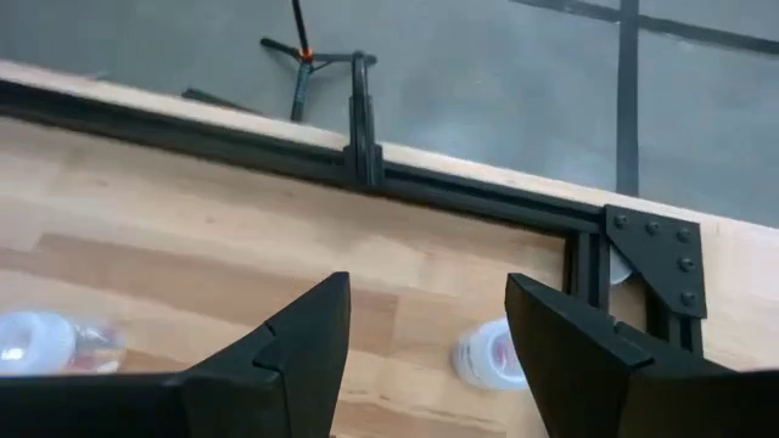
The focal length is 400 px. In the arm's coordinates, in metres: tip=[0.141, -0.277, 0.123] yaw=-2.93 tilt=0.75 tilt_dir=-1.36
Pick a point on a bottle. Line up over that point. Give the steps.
Bottle: at (492, 354)
Where the gripper would land: (412, 338)
Error right in the image ≈ 0.034 m
Error up in the image ≈ -0.012 m
Image right, in the arm's axes = (cos(yaw), sin(yaw)) = (cos(-2.93), sin(-2.93)) = (-0.978, -0.210)
Image up, in the arm's axes = (-sin(yaw), cos(yaw)) = (0.210, -0.978)
Move = error right × image right + error up × image up = 0.034 × (-0.978, -0.210) + (-0.012) × (0.210, -0.978) = (-0.036, 0.005) m
New position = tip + move = (0.141, -0.277) + (-0.036, 0.005) = (0.105, -0.272) m
Distance to move = √((-0.036)² + 0.005²) = 0.036 m
Lined up to begin with (within 0.02 m)? 0.036 ≥ 0.02, so no
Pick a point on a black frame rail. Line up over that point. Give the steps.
Black frame rail: at (463, 194)
Where the gripper would land: (412, 338)
Error right in the image ≈ 0.033 m
Error up in the image ≈ 0.089 m
Image right, in the arm's axes = (cos(yaw), sin(yaw)) = (cos(-2.93), sin(-2.93)) = (-0.978, -0.210)
Image up, in the arm's axes = (-sin(yaw), cos(yaw)) = (0.210, -0.978)
Move = error right × image right + error up × image up = 0.033 × (-0.978, -0.210) + 0.089 × (0.210, -0.978) = (-0.014, -0.094) m
New position = tip + move = (0.141, -0.277) + (-0.014, -0.094) = (0.127, -0.371) m
Distance to move = √((-0.014)² + (-0.094)²) = 0.095 m
Lined up to begin with (within 0.02 m)? 0.095 ≥ 0.02, so no
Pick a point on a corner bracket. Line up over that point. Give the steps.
Corner bracket: at (649, 254)
Where the gripper would land: (412, 338)
Error right in the image ≈ 0.142 m
Error up in the image ≈ 0.046 m
Image right, in the arm's axes = (cos(yaw), sin(yaw)) = (cos(-2.93), sin(-2.93)) = (-0.978, -0.210)
Image up, in the arm's axes = (-sin(yaw), cos(yaw)) = (0.210, -0.978)
Move = error right × image right + error up × image up = 0.142 × (-0.978, -0.210) + 0.046 × (0.210, -0.978) = (-0.129, -0.075) m
New position = tip + move = (0.141, -0.277) + (-0.129, -0.075) = (0.012, -0.352) m
Distance to move = √((-0.129)² + (-0.075)²) = 0.149 m
Lined up to begin with (within 0.02 m)? 0.149 ≥ 0.02, so no
